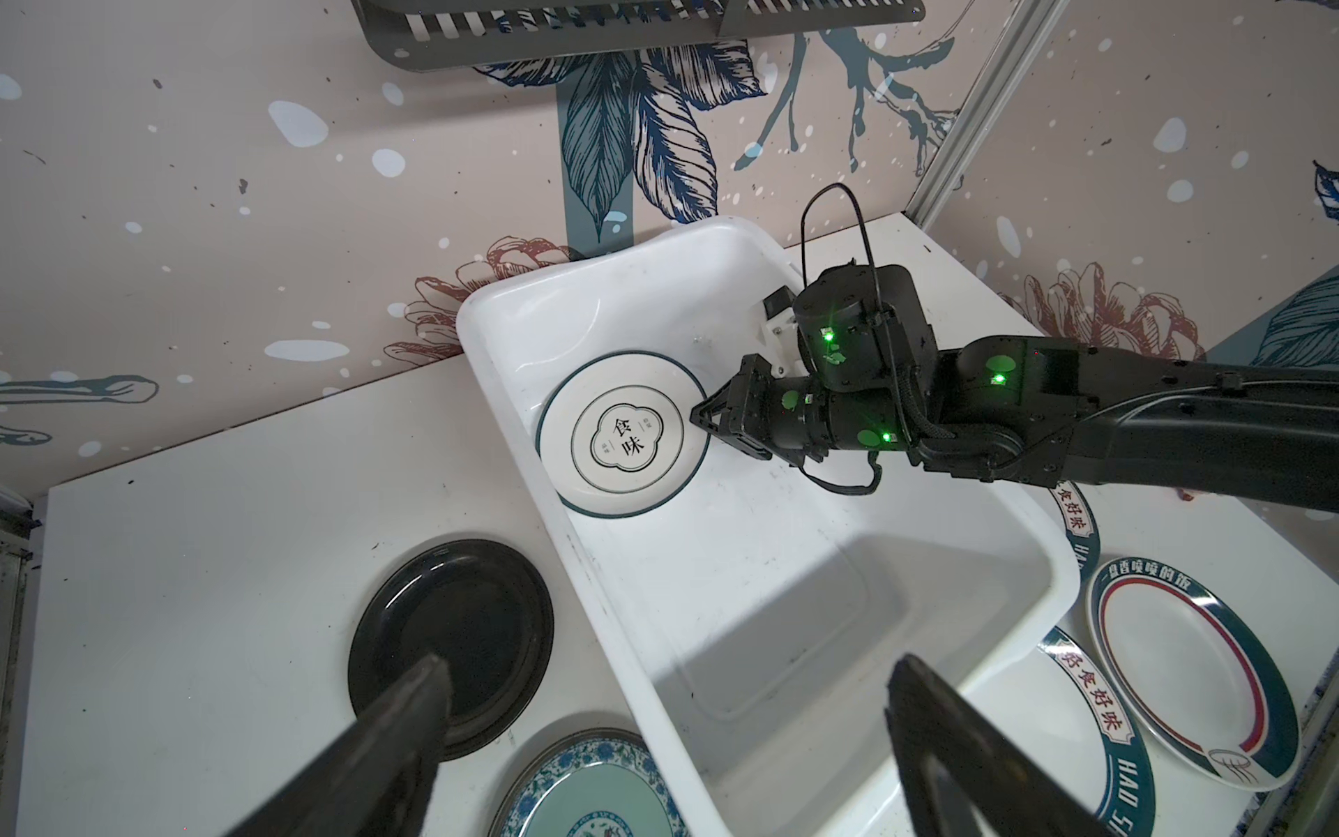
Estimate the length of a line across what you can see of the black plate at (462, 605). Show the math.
Physical size: about 14.9 cm
Opposite edges: (373, 598), (537, 686)
Size in the image = sqrt((537 - 373)^2 + (686 - 598)^2) = 186 px
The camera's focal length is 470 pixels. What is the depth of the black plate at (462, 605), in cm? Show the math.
Distance = focal length * physical size / size in the image = 470 * 14.9 / 186 = 37.7 cm
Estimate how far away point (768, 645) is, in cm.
40.9
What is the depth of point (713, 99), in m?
0.510
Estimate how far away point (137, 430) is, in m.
0.432
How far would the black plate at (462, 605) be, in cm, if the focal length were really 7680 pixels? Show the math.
Distance = focal length * physical size / size in the image = 7680 * 14.9 / 186 = 615.2 cm
